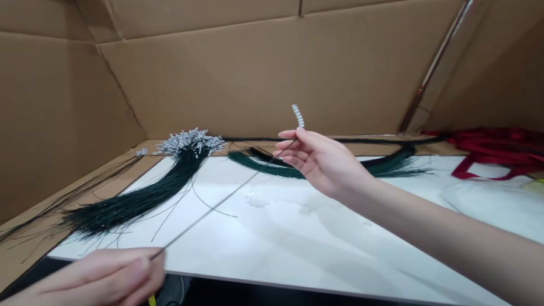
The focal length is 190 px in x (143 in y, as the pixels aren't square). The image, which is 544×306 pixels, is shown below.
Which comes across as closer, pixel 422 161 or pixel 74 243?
pixel 74 243

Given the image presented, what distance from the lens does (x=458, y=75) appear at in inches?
24.02

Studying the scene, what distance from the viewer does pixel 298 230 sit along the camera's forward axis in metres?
0.330

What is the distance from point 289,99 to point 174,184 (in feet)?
1.878

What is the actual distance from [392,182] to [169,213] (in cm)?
49.4

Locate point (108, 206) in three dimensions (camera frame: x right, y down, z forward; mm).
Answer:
(-315, 139, 309)

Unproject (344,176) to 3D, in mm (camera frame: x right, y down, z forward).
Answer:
(70, 32, 210)

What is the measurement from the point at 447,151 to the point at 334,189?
559mm

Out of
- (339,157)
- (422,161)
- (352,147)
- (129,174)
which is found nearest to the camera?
(339,157)

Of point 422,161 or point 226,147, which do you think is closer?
point 422,161

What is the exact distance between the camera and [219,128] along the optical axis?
0.707 metres

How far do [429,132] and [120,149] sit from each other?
1.032 m

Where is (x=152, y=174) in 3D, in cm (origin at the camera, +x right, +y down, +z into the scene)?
(-32.9, 7.8, 47.2)

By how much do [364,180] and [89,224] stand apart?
1.472 feet

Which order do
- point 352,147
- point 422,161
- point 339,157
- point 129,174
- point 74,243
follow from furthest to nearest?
1. point 352,147
2. point 422,161
3. point 129,174
4. point 74,243
5. point 339,157

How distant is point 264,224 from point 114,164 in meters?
0.533

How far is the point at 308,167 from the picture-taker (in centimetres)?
26.6

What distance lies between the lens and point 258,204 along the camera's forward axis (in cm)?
38.6

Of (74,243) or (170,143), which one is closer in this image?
(74,243)

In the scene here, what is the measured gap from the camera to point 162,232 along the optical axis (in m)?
0.302

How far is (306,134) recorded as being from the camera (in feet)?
0.839

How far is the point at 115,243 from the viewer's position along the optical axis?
270 mm

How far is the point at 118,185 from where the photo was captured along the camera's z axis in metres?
0.422
